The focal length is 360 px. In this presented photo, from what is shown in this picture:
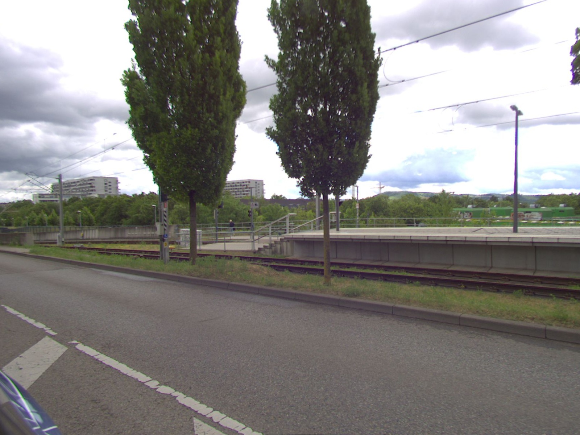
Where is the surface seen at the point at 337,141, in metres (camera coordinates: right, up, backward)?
(1.00, 1.56, -7.53)

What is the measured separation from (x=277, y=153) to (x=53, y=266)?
36.5 feet

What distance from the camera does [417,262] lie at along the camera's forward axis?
498 inches

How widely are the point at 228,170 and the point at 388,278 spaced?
642 centimetres

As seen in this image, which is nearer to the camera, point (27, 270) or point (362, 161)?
point (362, 161)

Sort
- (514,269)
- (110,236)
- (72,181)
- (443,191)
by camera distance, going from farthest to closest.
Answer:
(110,236) → (72,181) → (443,191) → (514,269)

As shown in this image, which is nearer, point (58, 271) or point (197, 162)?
point (197, 162)

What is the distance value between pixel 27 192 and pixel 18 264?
28275 millimetres

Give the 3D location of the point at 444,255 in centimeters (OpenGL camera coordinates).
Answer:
(531, -125, -1218)

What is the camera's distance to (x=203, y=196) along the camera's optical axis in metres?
11.7

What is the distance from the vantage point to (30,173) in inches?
1465

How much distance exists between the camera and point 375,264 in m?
12.4

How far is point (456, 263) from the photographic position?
11.9m

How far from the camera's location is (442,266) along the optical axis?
1178 centimetres

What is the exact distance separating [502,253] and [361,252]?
5.03 meters

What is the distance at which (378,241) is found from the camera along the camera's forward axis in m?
13.4

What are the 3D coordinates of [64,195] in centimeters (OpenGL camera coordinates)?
(-2515, 237, -4171)

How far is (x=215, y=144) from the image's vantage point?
37.5 feet

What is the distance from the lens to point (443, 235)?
11.5 m

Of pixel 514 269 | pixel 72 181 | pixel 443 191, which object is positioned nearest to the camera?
pixel 514 269

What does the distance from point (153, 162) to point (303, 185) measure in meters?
5.08

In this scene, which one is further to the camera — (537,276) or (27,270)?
(27,270)

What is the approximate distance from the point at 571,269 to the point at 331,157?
26.0ft
